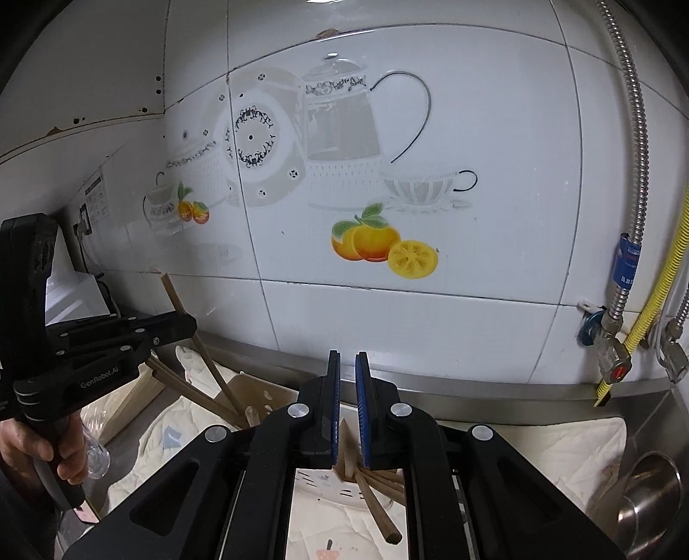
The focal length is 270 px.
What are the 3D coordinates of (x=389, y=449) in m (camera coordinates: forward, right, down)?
(0.062, 0.012, 0.042)

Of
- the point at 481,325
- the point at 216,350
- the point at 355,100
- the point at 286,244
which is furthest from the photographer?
the point at 216,350

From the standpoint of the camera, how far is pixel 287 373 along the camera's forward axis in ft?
1.09

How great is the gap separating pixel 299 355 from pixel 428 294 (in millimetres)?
194

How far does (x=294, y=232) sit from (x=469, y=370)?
0.24 meters

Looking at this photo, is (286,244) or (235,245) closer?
(286,244)

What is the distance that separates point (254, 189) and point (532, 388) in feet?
1.26

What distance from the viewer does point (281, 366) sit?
0.33 meters

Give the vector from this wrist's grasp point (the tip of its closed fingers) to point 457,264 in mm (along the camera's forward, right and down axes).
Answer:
(90, 99, -61)

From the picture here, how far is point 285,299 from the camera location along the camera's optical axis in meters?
0.31

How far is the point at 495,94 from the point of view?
0.450ft

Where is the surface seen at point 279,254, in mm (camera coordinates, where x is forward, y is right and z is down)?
(279, -69, -41)

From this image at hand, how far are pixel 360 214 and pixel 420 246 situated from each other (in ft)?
0.20

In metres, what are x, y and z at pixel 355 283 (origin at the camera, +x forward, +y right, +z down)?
(0.265, 0.012, -0.009)

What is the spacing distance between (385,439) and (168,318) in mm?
179

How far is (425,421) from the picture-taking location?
6.7cm

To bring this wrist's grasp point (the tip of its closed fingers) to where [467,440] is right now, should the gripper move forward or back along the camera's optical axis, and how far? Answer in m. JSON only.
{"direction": "back", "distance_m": 0.072}

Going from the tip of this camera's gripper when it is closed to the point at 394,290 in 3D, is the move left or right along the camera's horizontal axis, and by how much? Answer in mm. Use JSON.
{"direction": "right", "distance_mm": 48}

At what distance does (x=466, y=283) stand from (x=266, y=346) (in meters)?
0.28

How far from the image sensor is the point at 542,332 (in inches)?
8.49

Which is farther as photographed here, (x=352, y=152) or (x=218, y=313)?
(x=218, y=313)

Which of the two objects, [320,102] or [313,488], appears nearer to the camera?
[320,102]

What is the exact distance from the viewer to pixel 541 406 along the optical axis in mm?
227

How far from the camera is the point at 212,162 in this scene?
0.25 metres

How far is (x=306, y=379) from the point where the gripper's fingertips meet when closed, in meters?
0.21

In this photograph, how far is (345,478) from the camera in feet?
0.62

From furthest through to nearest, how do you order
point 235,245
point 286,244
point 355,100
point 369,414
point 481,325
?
point 235,245 > point 286,244 > point 481,325 > point 355,100 > point 369,414
